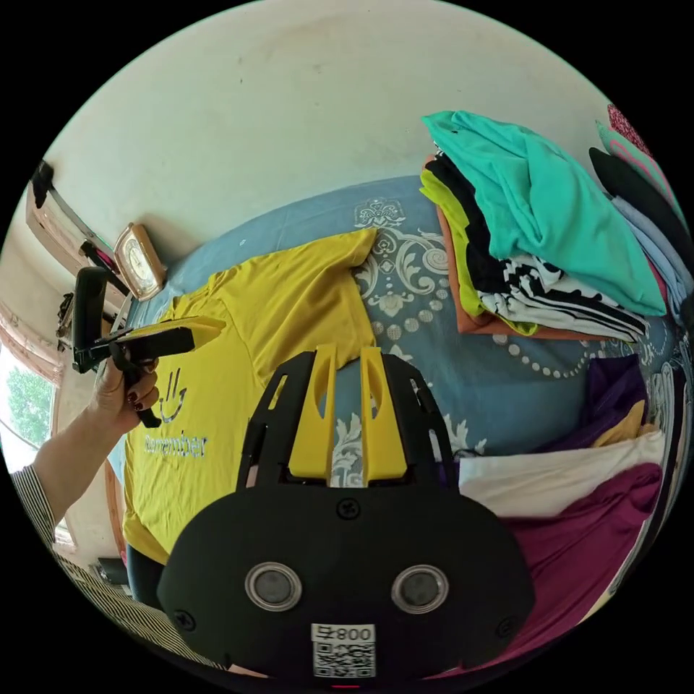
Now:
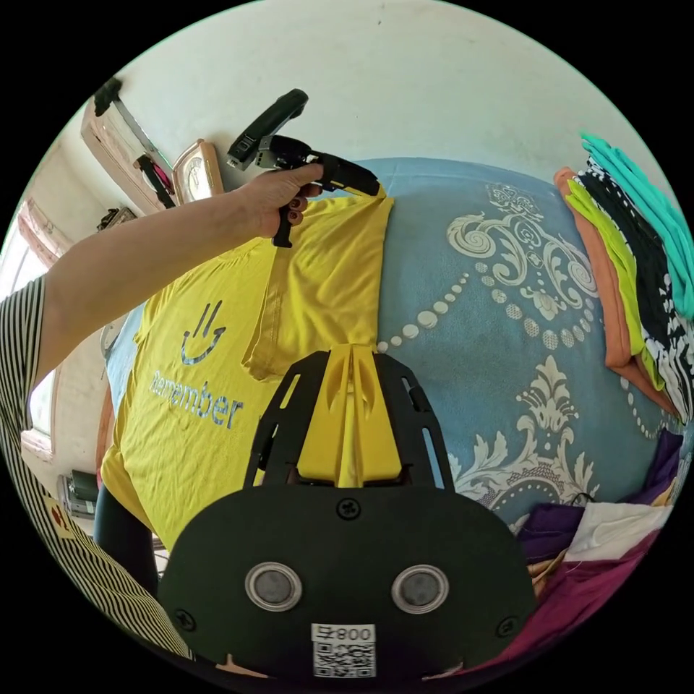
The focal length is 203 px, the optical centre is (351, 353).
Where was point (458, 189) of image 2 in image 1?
[331, 223]
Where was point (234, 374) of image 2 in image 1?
[198, 419]
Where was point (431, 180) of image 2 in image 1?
[310, 222]
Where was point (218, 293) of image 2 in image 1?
[176, 362]
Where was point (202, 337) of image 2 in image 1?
[172, 399]
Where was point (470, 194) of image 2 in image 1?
[340, 224]
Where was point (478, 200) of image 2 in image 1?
[346, 227]
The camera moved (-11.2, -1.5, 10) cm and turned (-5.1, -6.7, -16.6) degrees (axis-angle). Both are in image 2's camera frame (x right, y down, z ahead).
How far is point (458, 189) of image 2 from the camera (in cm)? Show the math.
In image 1: (331, 223)
Lens distortion: too large to triangulate
Depth ≈ 27.5 cm
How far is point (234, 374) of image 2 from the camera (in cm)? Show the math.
In image 1: (198, 419)
Lens distortion: too large to triangulate
Depth ≈ 24.9 cm
